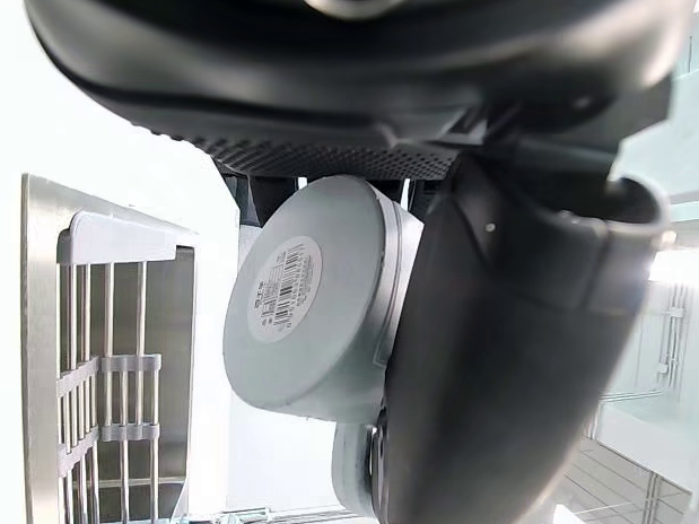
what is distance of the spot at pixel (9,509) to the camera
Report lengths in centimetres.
13.7 cm
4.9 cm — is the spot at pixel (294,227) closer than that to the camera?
nope
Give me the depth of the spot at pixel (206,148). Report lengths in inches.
3.1 in
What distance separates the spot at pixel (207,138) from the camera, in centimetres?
6.4 cm
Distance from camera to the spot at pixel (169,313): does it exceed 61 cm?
nope
